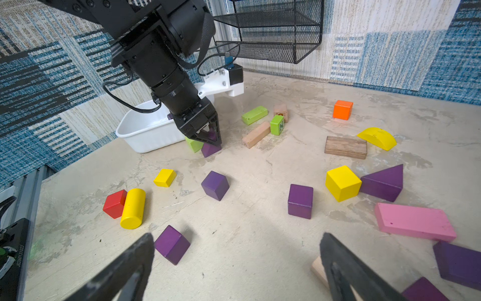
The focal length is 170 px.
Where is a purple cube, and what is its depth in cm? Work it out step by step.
Pixel: (172, 245)
Edge pixels: (160, 235), (183, 254)
Span in the image = sqrt((183 - 160)^2 + (254 - 235)^2) = 30 px
True span ≈ 3.9 cm
Depth = focal length * true span / span in the image = 170 * 3.9 / 30 = 22.1 cm
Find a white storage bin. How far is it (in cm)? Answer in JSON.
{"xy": [149, 132], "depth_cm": 38.0}
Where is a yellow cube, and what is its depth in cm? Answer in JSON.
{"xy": [343, 182], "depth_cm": 22.4}
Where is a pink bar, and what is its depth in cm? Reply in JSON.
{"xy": [423, 223], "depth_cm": 18.5}
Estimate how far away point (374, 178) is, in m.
0.218
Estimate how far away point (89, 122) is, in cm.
53.2
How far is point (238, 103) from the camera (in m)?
0.504
